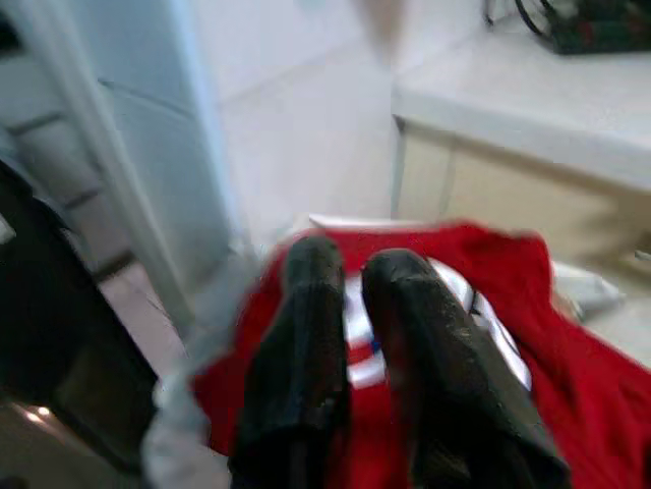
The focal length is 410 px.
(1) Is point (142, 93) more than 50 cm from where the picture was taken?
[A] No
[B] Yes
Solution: A
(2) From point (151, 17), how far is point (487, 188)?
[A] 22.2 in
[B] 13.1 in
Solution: B
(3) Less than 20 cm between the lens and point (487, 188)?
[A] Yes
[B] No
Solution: B
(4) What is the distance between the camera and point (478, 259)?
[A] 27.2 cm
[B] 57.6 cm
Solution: A
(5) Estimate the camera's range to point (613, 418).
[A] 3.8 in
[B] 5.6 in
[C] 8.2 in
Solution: C
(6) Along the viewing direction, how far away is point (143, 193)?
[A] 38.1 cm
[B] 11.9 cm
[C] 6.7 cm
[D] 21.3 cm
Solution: A
